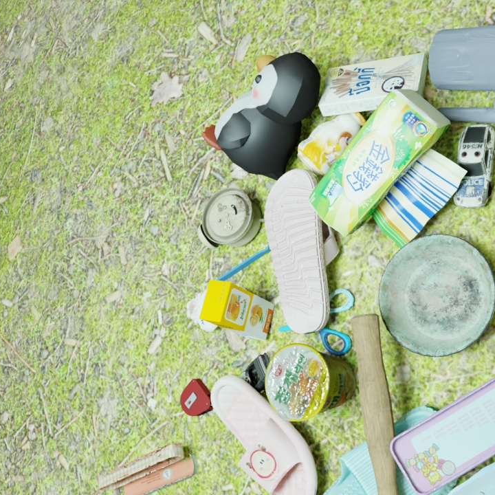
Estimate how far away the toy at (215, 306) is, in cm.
101.8
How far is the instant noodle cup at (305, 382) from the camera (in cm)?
85.4
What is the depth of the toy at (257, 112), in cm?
93.7
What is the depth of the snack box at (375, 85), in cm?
91.0
